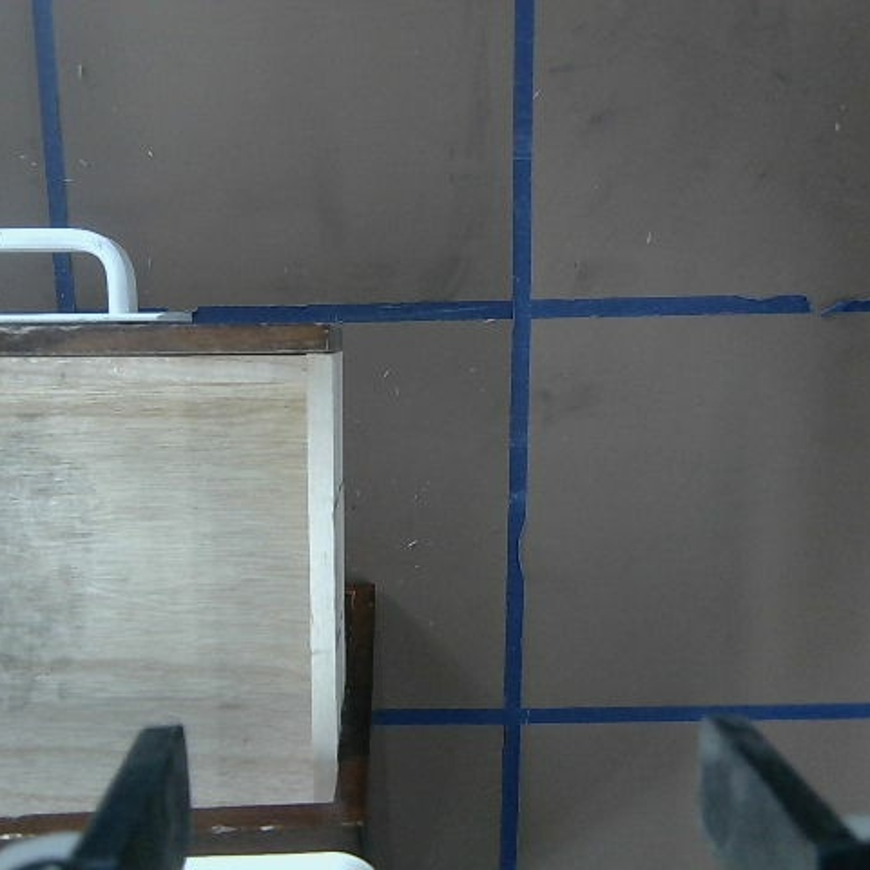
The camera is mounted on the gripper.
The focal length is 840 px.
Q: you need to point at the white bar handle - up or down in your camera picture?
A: up
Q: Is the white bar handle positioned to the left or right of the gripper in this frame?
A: left
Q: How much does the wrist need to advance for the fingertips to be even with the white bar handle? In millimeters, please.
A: about 291 millimeters
